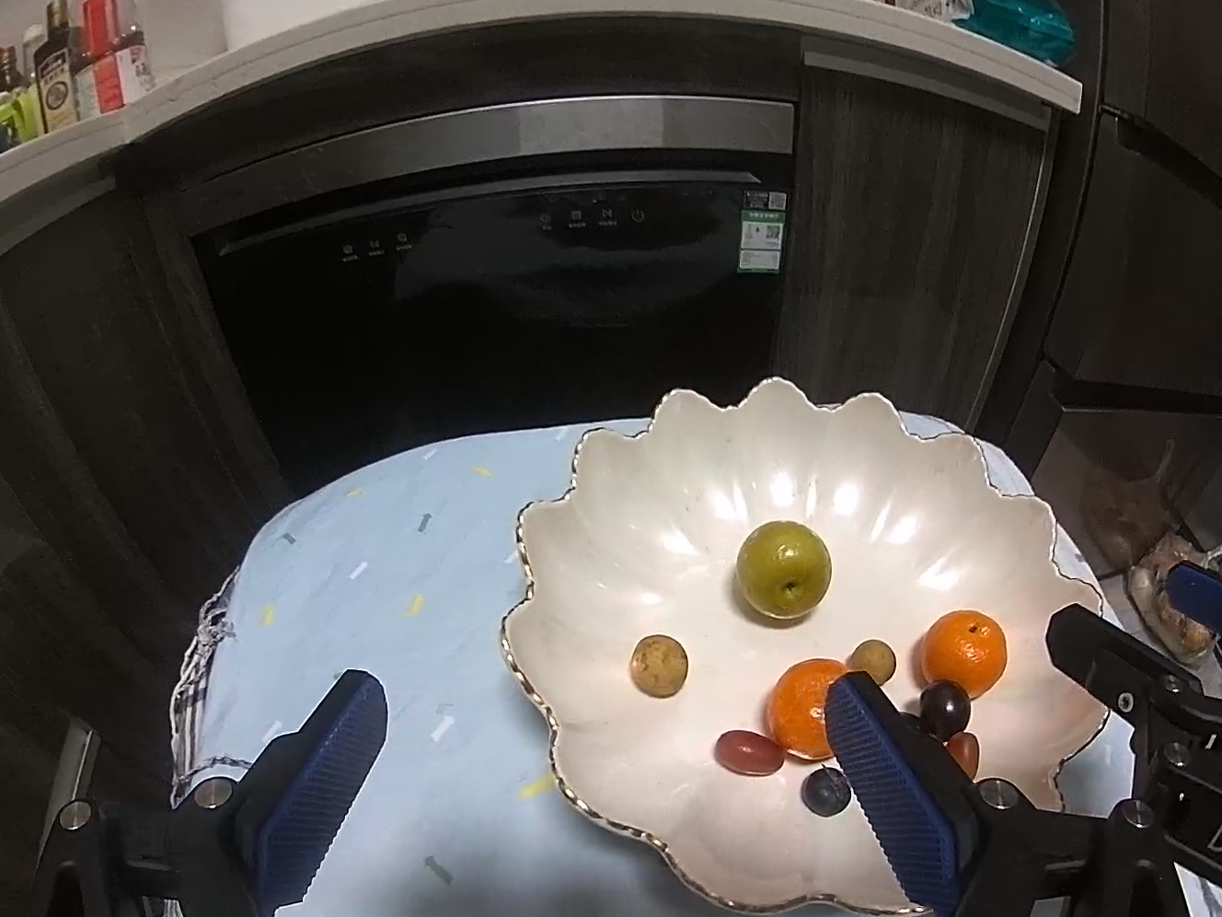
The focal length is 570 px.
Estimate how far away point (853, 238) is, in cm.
48.0
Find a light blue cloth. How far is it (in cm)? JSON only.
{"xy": [429, 584], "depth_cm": 31.4}
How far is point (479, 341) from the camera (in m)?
0.54
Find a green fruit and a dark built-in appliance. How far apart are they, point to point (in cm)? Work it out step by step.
Green fruit: pixel (783, 572), depth ≈ 25.6 cm
Dark built-in appliance: pixel (502, 307), depth ≈ 51.4 cm
Offset across the image ≈ 29.3 cm
Depth offset = 51.4 − 25.6 = 25.8 cm
Total distance = √(offset across the image² + depth offset²) = √(29.3² + 25.8²) = 39.0 cm
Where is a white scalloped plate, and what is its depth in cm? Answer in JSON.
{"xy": [889, 492], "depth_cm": 30.7}
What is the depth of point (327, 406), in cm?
56.9
